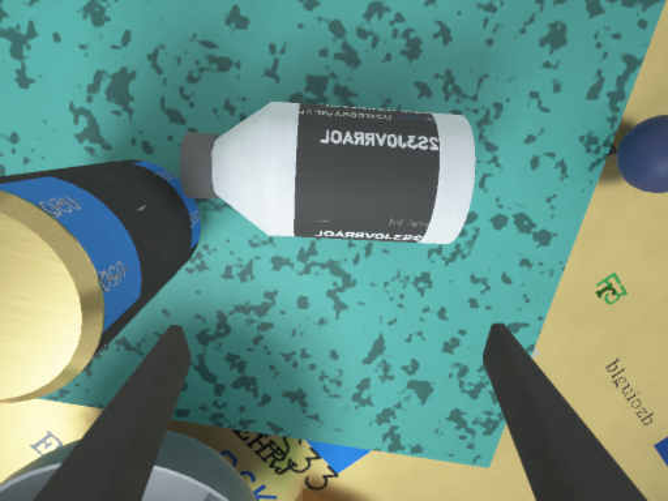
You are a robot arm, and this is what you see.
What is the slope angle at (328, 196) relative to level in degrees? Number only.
13
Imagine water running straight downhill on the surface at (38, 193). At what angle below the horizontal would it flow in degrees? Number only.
90
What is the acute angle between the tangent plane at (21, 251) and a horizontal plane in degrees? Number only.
0
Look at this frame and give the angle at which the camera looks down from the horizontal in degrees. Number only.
74
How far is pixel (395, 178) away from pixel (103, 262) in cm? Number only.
11
